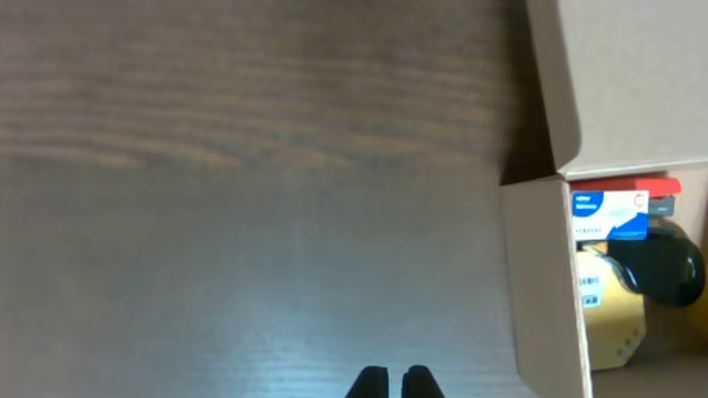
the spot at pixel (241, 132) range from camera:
328 mm.
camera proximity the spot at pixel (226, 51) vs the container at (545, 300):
The container at (545, 300).
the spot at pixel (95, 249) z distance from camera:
324 mm.
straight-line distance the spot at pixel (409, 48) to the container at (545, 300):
182 mm.
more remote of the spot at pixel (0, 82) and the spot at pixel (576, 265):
The spot at pixel (0, 82).
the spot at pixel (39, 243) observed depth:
323 mm.
